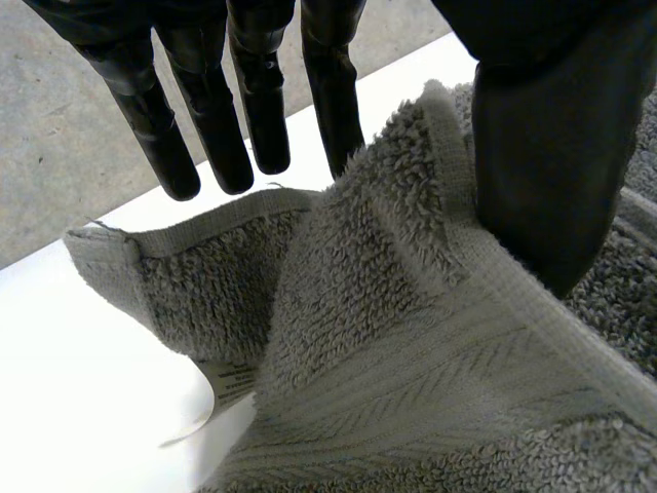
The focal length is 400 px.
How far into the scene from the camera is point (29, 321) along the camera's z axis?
1.247 feet

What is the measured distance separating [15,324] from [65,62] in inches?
13.25

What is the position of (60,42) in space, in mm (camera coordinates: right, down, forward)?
(-338, -260, 500)

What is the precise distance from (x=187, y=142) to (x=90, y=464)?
47.0cm

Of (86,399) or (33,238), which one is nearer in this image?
(86,399)

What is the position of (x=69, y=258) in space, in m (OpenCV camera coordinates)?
(-0.312, 0.010, 0.479)

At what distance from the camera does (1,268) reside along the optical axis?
534 millimetres

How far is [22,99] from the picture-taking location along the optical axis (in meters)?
0.497

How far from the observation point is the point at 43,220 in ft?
1.784

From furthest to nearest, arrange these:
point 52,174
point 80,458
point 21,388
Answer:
point 52,174, point 21,388, point 80,458

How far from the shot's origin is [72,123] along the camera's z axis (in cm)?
53.1

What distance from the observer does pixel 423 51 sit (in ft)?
2.502

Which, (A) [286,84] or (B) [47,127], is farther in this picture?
(A) [286,84]

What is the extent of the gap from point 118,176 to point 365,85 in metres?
0.420

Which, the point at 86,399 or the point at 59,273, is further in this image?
the point at 59,273

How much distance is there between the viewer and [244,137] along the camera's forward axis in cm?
66.2

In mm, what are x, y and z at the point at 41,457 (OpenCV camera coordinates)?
(-196, 142, 272)

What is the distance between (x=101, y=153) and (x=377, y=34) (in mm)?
510

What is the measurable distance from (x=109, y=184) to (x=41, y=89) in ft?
0.451

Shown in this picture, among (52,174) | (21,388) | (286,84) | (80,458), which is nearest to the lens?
(80,458)

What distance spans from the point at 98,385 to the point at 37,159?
0.369 m

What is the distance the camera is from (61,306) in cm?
38.8

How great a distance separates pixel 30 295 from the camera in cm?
42.9
